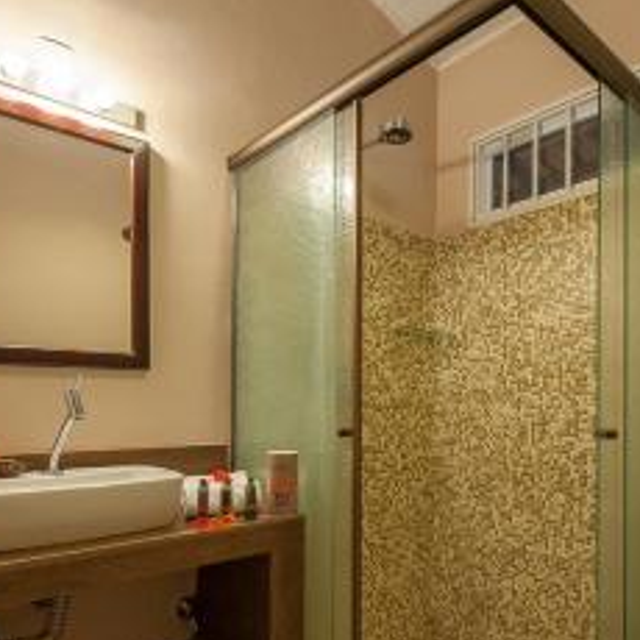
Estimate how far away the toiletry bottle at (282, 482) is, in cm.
170.9
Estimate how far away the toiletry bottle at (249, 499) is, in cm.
173.5
